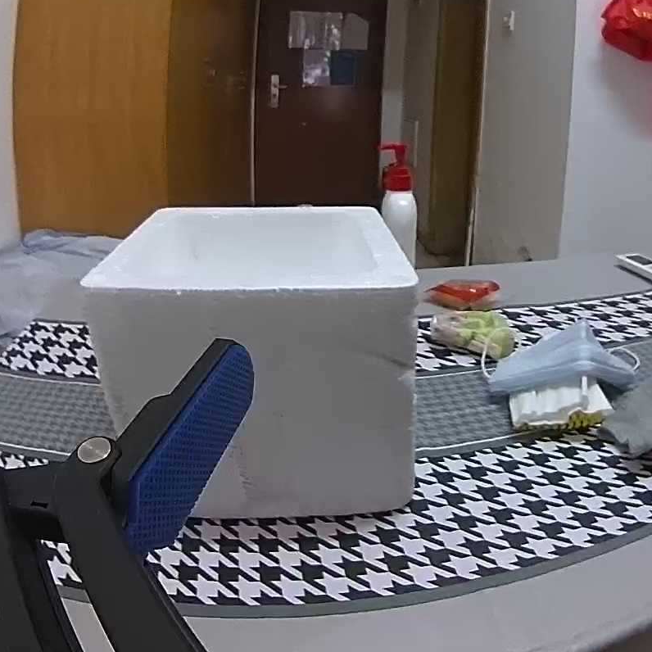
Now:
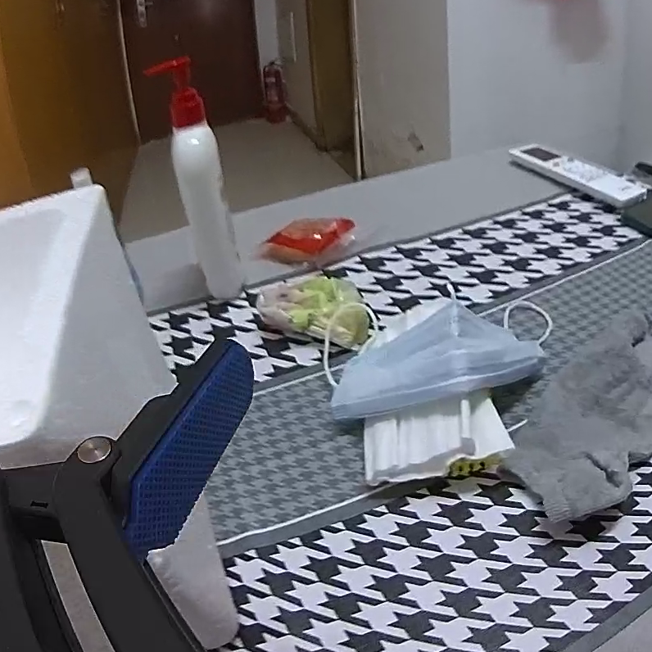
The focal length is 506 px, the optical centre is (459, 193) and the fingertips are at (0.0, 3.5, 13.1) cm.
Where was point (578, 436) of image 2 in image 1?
out of view
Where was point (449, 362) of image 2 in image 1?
[578, 352]
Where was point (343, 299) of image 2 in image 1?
[498, 325]
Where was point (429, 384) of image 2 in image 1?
[562, 365]
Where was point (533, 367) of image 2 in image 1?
[627, 377]
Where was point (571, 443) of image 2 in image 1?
[647, 419]
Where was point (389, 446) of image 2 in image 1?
[530, 404]
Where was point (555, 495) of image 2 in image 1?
[636, 437]
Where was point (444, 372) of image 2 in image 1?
[573, 358]
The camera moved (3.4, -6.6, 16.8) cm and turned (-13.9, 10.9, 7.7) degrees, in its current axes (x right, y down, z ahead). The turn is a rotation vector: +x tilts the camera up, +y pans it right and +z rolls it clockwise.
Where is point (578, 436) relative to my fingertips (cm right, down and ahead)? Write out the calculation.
Match in image 1: out of view, so can't triangulate
Estimated depth ≈ 25.9 cm
Right of the camera ≈ 6.8 cm
Down from the camera ≈ 13.8 cm
From the fingertips = (right, down, depth) - fingertips = (6.8, 13.8, 25.9) - (0.0, 3.5, 13.1) = (6.8, 10.3, 12.8) cm
Between the fingers? no
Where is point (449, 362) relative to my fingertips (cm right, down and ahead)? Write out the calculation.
Match in image 1: (578, 352)
Lens distortion: small
Without the rotation = (578, 352) rotated by (13.9, -10.9, -7.7) degrees = (487, 212)
Disparity in y = 212 - 362 = -150 px
Pixels from centre = 212 - 193 = 19 px
Depth = (focal length · move down - pixels from centre · move ahead) / disparity = (506 · (-6.6) - 19 · 16.8) / (-150) = (-3339.6 - 319.2) / (-150) = -3658.8 / (-150) = 24.4 cm
Right of the camera ≈ -0.5 cm
Down from the camera ≈ 8.5 cm
From the fingertips = (right, down, depth) - fingertips = (-0.5, 8.5, 24.4) - (0.0, 3.5, 13.1) = (-0.5, 5.0, 11.3) cm
Between the fingers? no
